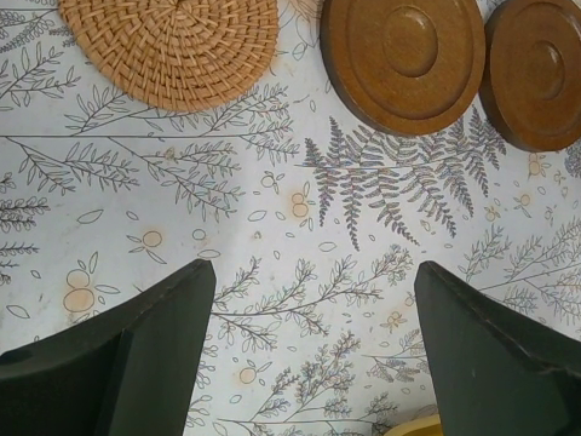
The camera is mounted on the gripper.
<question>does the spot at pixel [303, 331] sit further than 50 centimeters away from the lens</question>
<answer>no</answer>
